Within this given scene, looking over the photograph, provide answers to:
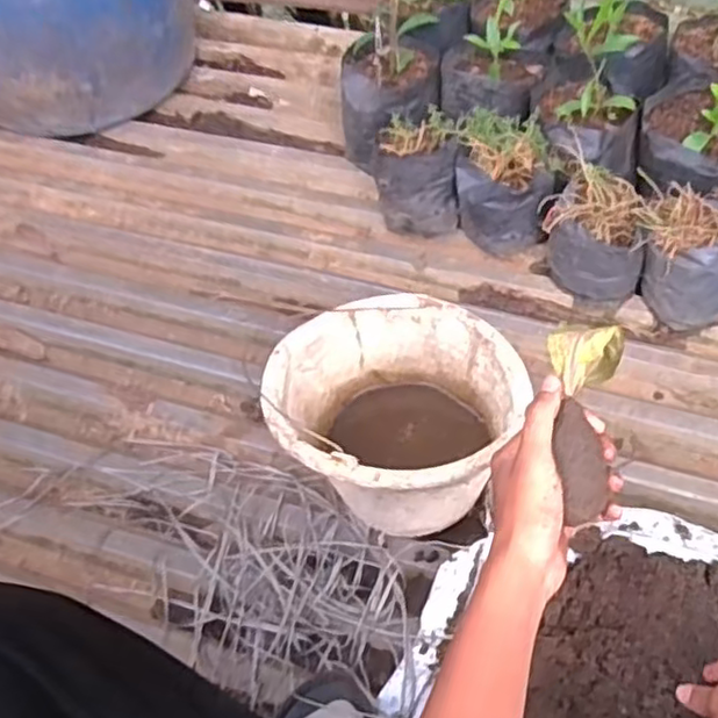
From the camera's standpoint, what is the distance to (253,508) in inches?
33.95

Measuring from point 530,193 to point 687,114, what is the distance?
0.764 ft

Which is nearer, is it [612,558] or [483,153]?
[612,558]

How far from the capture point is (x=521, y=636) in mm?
433

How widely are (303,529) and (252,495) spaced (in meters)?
0.100

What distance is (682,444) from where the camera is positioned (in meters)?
0.810

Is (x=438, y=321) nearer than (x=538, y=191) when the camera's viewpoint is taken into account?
Yes

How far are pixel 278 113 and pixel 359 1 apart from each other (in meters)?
0.368

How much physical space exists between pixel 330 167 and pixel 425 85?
213 mm

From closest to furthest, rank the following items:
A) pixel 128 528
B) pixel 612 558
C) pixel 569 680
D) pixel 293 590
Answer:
pixel 569 680
pixel 612 558
pixel 293 590
pixel 128 528

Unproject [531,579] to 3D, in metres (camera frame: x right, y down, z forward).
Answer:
(0.105, 0.134, 0.443)

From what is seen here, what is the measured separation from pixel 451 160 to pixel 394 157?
74mm

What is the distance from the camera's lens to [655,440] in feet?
2.690

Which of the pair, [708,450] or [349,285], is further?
[349,285]

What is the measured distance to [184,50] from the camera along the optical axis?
1.359 metres

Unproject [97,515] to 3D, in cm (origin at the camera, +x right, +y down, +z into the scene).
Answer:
(-28.5, 17.8, 91.3)

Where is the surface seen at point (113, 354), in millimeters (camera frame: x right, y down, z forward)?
(-308, -2, 1068)

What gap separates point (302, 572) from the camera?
77.7 centimetres

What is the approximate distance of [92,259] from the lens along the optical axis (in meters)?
1.174

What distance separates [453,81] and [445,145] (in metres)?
0.093

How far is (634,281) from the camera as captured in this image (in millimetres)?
903

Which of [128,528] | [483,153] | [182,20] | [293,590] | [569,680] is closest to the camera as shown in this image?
[569,680]

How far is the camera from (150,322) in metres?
1.078
